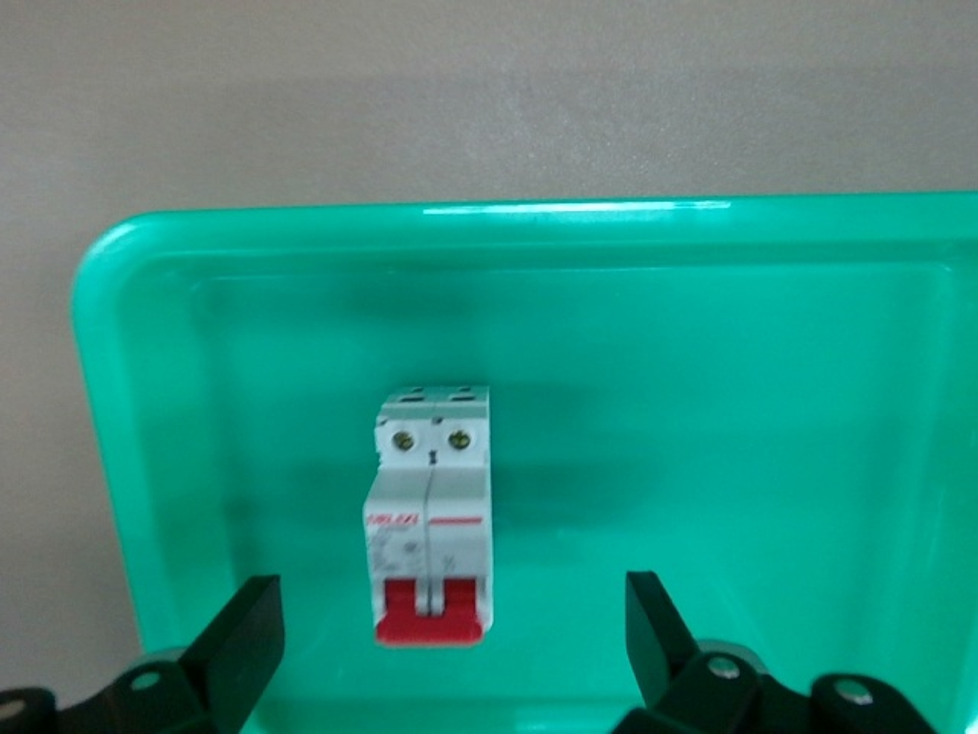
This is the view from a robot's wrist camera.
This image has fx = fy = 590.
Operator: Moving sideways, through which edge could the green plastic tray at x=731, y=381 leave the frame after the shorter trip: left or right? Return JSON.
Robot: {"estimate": "right"}
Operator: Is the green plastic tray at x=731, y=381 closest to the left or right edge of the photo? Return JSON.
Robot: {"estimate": "right"}
